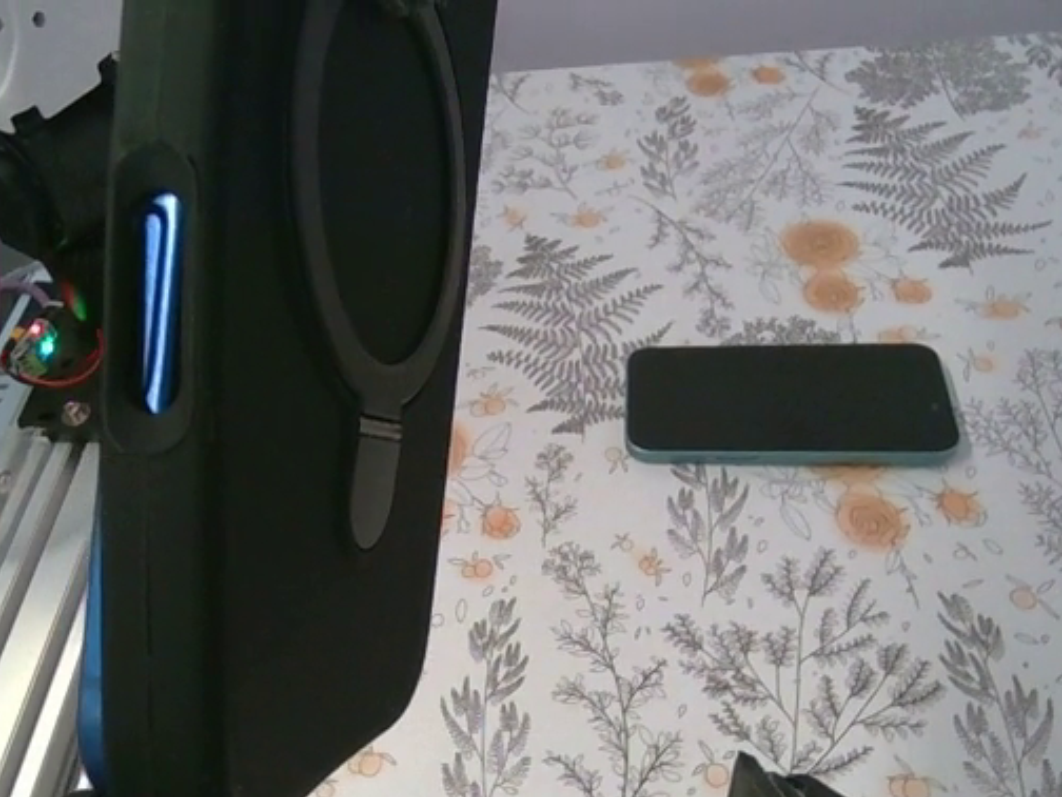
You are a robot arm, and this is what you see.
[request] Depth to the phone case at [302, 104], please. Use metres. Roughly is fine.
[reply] About 0.09 metres from the camera.
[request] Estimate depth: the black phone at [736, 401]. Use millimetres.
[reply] The depth is 431 millimetres.
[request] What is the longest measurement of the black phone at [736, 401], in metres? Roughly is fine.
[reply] Roughly 0.15 metres at its longest.
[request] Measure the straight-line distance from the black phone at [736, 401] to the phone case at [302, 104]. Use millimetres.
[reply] Somewhere around 379 millimetres.
